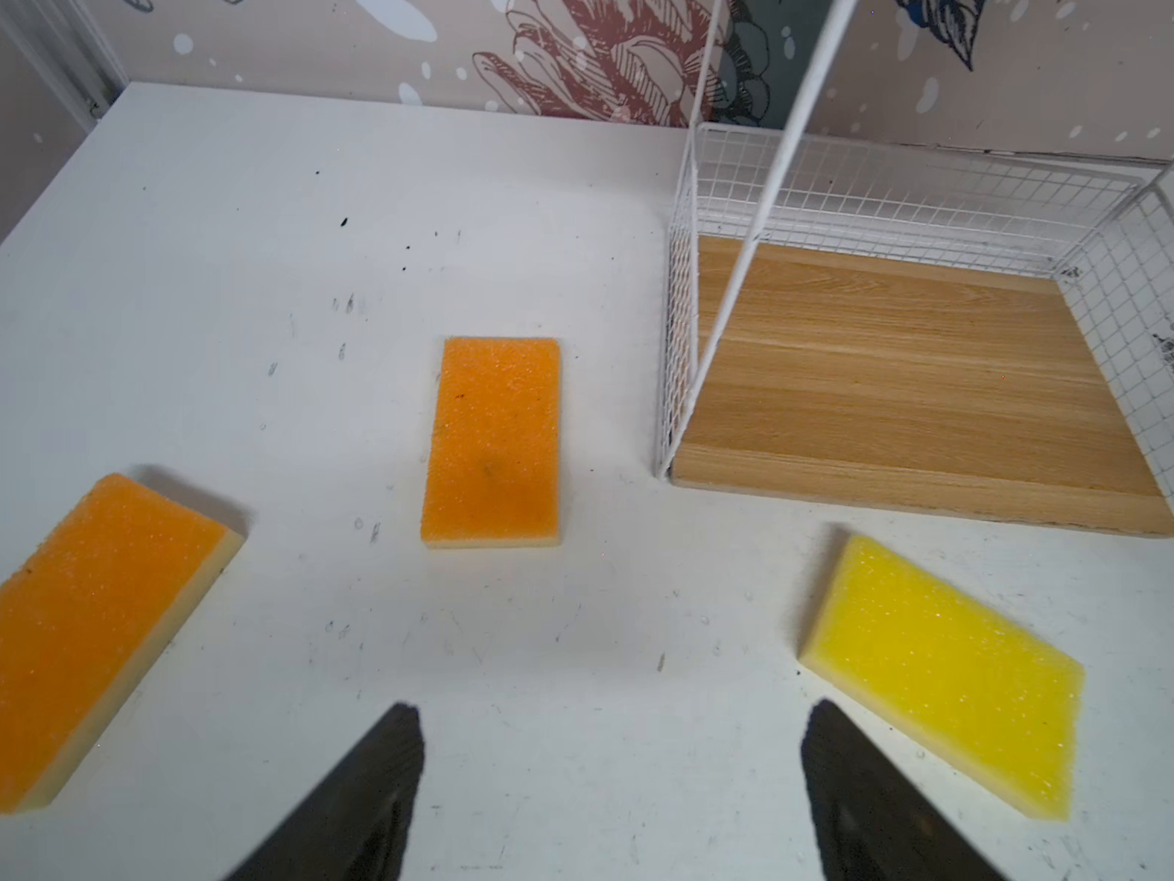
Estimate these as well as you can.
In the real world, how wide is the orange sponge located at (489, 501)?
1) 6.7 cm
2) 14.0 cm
1
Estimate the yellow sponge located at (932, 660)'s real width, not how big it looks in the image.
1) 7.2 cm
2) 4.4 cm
1
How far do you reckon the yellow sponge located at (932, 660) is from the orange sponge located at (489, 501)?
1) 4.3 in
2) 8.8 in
2
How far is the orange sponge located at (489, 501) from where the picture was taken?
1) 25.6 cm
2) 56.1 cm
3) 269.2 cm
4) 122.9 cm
1
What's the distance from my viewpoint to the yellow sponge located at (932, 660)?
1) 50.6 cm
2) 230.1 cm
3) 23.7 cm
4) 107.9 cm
3
